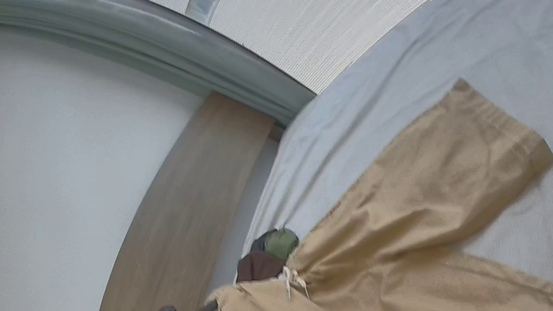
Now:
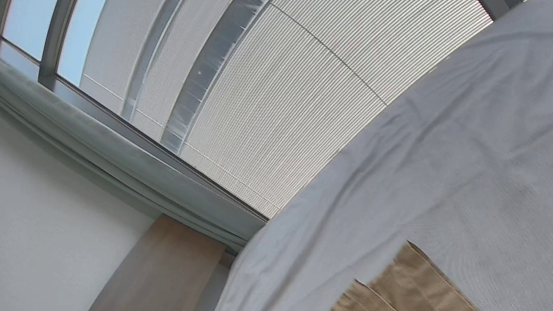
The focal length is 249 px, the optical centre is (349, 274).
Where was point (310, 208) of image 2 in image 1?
[368, 73]
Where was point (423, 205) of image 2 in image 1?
[472, 61]
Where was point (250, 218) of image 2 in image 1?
[299, 92]
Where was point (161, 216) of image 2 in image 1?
[212, 94]
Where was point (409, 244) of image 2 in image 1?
[461, 79]
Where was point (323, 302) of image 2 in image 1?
[392, 127]
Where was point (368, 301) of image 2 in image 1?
[431, 113]
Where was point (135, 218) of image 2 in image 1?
[186, 98]
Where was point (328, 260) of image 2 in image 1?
[394, 102]
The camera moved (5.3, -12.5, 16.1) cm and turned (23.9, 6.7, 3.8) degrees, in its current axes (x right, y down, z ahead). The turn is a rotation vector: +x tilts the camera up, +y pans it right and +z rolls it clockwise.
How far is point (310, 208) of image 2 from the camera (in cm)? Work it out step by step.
Same point in image 1: (368, 73)
Lens distortion: too large to triangulate
Depth by eye ~ 70.1 cm
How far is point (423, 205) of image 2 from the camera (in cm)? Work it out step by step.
Same point in image 1: (472, 61)
Lens distortion: too large to triangulate
Depth by eye ~ 29.9 cm
